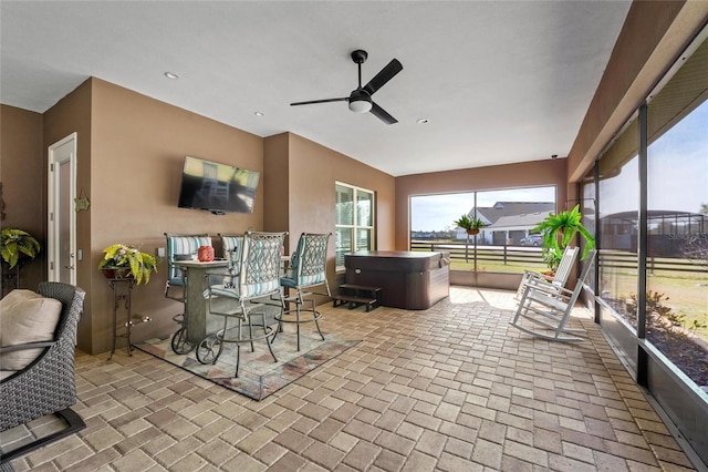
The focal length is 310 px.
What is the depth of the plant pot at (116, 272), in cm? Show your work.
Opposite edges: (101, 271), (130, 271)
True span ≈ 28.7 cm
Span in pixels = 130 - 101 = 29 px
Distance = focal length × true span / span in pixels = 310 × 28.7 / 29 = 306.8 cm
